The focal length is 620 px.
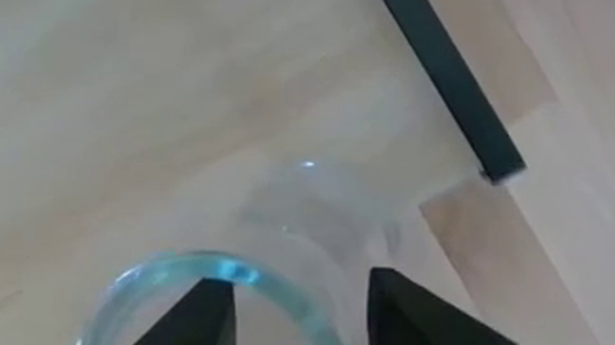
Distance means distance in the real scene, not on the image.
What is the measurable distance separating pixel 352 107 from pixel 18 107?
14.3cm

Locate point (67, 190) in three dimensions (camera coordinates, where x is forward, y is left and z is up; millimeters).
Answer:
(254, 103, -8)

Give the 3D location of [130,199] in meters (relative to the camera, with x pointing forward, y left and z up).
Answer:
(0.250, 0.074, -0.011)

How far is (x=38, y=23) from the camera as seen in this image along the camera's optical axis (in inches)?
9.92

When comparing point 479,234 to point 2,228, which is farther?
point 479,234

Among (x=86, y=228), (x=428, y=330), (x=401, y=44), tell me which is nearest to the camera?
(x=428, y=330)

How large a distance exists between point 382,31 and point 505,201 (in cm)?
17.5

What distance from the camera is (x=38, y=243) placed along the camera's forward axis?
0.26 metres

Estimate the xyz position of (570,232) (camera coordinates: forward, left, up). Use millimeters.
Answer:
(363, -145, -34)

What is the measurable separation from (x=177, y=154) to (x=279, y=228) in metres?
0.05

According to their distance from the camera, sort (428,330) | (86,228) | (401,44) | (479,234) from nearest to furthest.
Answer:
(428,330) < (401,44) < (86,228) < (479,234)

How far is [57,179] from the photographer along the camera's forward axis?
25.5cm

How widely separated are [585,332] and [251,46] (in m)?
0.26

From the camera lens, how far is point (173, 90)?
9.63 inches

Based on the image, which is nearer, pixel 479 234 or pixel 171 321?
pixel 171 321

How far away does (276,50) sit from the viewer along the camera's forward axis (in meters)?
0.24

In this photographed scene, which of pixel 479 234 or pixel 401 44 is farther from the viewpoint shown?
pixel 479 234

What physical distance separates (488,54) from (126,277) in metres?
0.24

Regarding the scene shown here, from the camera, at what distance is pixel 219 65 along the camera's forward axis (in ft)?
0.79

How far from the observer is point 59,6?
0.25 meters

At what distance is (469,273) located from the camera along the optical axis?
0.37 meters

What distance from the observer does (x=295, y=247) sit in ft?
0.78

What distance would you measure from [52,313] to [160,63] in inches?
4.69
